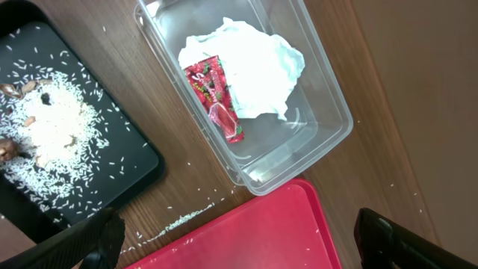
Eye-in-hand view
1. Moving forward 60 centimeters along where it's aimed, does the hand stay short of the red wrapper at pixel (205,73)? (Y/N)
N
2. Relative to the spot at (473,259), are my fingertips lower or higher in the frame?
In the frame, the fingertips appear higher than the spot at (473,259).
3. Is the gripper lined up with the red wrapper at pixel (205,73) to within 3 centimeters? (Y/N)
N
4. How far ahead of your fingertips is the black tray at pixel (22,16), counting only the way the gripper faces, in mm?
Roughly 274 millimeters.
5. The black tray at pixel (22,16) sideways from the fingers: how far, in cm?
My estimate is 28 centimeters left.
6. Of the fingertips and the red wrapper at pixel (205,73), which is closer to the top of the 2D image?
The red wrapper at pixel (205,73) is closer to the top edge than the fingertips.
